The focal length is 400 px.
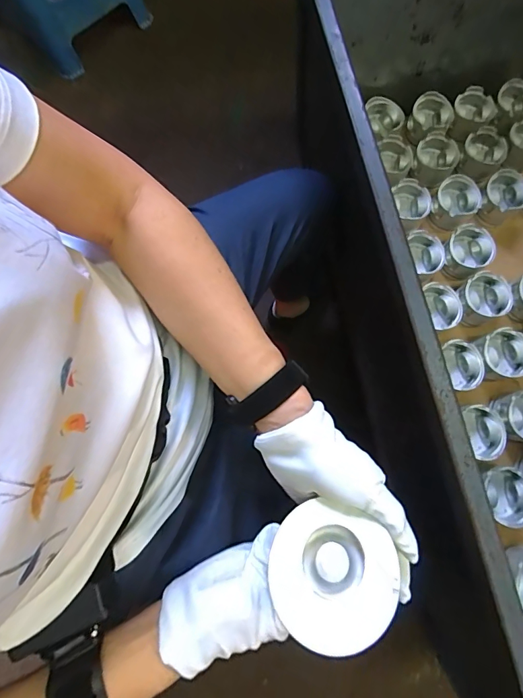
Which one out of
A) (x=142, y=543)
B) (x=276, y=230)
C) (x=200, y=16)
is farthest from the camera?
(x=200, y=16)

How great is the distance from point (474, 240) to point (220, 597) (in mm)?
750

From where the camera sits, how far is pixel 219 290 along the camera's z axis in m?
0.313

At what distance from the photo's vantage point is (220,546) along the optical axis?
1.385 ft

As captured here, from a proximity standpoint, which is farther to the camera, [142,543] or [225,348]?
[142,543]

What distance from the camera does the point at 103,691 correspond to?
13.35 inches

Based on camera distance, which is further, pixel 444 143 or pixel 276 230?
pixel 444 143

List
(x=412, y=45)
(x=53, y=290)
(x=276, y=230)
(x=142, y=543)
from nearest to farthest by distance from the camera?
(x=53, y=290) < (x=142, y=543) < (x=276, y=230) < (x=412, y=45)

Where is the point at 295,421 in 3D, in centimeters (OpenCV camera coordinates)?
(2.9, 4.9, 30.7)

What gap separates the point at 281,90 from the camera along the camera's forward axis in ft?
3.698

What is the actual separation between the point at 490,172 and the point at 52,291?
889mm

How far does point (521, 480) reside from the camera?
27.12 inches

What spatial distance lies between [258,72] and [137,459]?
4.223 ft

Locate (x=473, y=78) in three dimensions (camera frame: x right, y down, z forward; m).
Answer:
(0.542, -0.692, 0.863)

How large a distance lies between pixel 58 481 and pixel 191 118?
1.269m

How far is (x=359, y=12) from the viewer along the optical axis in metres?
0.612

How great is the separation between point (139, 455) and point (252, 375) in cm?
10.2

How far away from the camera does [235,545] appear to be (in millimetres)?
423

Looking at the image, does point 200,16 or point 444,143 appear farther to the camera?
point 200,16

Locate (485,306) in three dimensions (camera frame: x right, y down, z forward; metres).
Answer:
(0.462, -0.095, 0.755)

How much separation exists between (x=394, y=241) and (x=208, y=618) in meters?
0.352

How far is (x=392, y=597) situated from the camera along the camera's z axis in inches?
11.34

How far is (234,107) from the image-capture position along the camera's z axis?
45.87 inches
